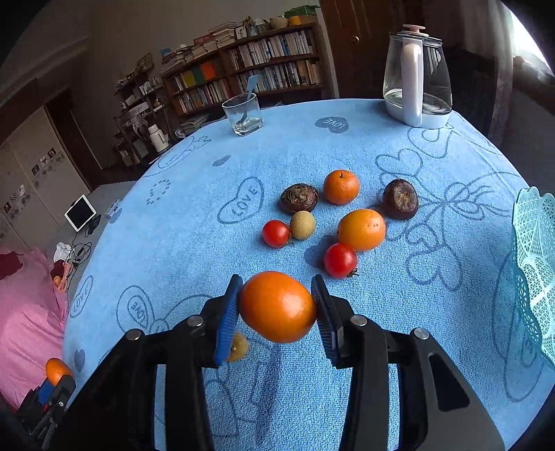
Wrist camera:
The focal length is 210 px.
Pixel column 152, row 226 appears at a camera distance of 0.283 m.
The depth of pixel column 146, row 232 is 0.277 m.
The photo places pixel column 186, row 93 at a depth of 1.794 m.
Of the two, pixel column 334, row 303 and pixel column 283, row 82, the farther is pixel column 283, row 82.
